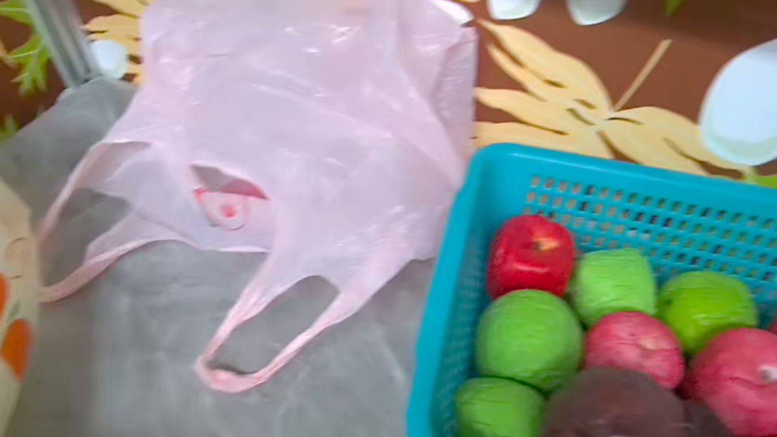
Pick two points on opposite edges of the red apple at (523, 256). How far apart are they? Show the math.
Physical size: about 6.3 cm
Edges: (489, 256), (574, 256)
Size in the image = 574 - 489 = 85 px
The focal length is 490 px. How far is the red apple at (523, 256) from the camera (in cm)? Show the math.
Distance from the camera = focal length * physical size / size in the image = 490 * 6.3 / 85 = 36.3 cm
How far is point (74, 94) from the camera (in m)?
0.632
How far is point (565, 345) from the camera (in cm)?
32.9
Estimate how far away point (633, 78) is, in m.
0.395
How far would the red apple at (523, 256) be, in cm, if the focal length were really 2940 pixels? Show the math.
Distance from the camera = focal length * physical size / size in the image = 2940 * 6.3 / 85 = 217.9 cm
